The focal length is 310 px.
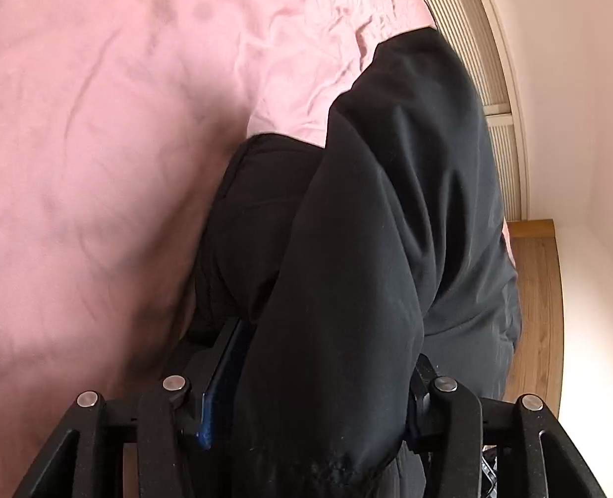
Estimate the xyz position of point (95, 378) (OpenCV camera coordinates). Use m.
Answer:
(-0.093, 0.057, 0.102)

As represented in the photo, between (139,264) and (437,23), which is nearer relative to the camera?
(139,264)

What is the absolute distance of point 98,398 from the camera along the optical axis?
2.59 inches

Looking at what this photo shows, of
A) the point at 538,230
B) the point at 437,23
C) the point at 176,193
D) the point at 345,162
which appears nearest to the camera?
the point at 345,162

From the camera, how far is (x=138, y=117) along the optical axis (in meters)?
0.123

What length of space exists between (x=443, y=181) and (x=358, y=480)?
0.102 meters

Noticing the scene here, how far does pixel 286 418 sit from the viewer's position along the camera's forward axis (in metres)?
0.074

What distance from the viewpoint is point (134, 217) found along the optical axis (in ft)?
0.411

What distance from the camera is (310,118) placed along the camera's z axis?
254mm

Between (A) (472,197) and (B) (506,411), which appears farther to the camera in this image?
(A) (472,197)

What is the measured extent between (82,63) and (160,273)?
0.111 m

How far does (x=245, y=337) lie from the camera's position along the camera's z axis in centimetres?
10.5

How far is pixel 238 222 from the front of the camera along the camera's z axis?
13.1cm

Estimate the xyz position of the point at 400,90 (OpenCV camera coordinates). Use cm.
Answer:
(3.7, -6.2, 10.5)

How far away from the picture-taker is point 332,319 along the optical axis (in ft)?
0.266

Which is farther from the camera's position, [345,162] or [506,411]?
[345,162]

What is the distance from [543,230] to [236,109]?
1945 mm

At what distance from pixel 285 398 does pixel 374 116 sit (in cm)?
9.8

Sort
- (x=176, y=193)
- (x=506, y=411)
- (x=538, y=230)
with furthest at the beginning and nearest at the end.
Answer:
(x=538, y=230) → (x=176, y=193) → (x=506, y=411)

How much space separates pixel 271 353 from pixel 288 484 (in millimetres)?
39

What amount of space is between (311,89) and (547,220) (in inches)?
74.92

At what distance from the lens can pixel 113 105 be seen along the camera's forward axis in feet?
0.364

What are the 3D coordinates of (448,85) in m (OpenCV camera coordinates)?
(0.062, -0.071, 0.109)
